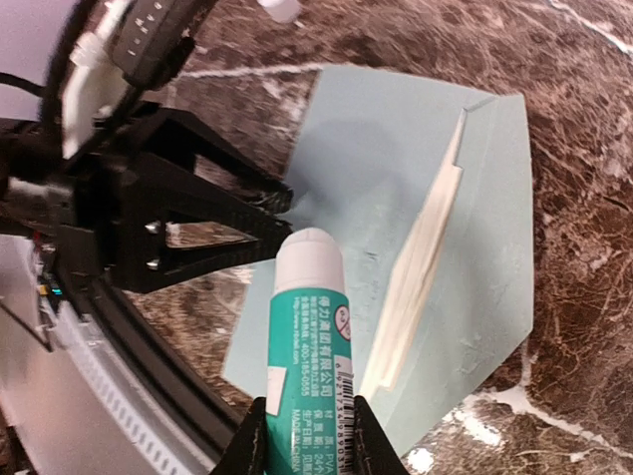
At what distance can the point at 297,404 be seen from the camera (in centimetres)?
7.3

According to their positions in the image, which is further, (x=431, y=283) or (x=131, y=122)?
(x=431, y=283)

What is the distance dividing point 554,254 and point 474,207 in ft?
0.164

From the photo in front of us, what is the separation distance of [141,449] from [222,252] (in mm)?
238

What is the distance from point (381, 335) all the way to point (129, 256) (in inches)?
5.11

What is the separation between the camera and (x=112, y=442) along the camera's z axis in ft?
0.860

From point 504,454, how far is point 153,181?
8.51 inches

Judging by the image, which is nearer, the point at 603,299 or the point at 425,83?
the point at 603,299

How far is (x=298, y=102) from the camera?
0.688ft

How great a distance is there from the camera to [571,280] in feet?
0.455

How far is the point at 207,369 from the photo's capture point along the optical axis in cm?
22.0

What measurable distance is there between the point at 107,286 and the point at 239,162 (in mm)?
208

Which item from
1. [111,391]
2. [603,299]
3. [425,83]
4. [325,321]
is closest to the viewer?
[325,321]

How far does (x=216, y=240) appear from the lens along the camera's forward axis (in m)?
0.226

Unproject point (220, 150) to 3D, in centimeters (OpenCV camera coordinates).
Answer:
(-4.8, -4.4, 16.4)

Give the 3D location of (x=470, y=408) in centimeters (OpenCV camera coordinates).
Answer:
(8.1, 9.0, 15.3)

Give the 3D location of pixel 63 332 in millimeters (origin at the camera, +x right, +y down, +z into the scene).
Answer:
(-289, 110, 307)

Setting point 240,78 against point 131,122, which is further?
point 240,78

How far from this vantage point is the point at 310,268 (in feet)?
0.307

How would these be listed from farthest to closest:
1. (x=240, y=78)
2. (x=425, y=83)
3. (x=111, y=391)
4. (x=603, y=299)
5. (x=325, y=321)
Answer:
(x=111, y=391), (x=240, y=78), (x=425, y=83), (x=603, y=299), (x=325, y=321)

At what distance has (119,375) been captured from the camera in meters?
0.258

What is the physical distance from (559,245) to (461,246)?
0.054 m

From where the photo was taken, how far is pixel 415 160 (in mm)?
176
